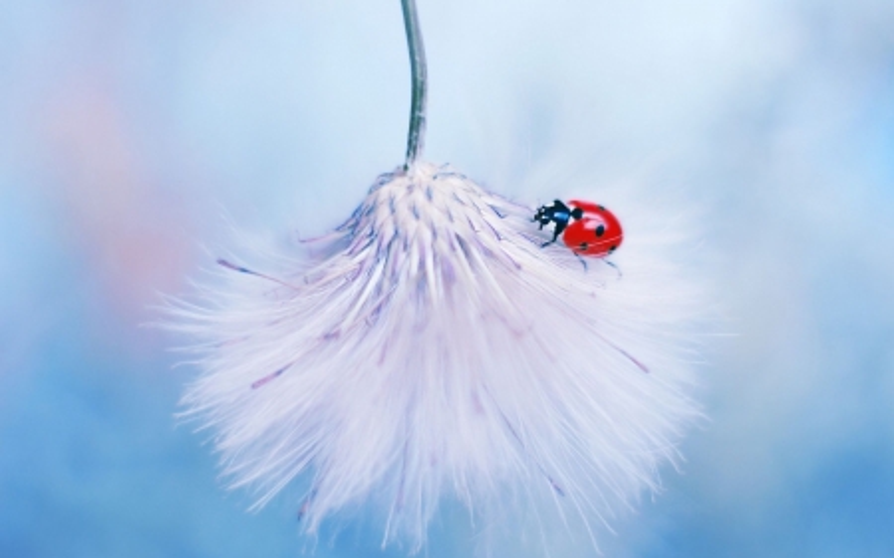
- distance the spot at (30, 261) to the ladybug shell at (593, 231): 5 cm
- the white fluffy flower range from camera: 9 cm
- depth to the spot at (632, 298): 10 cm
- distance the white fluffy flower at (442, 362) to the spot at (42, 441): 4 cm
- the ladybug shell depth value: 9 cm
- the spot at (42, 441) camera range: 11 cm
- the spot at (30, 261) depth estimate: 11 cm
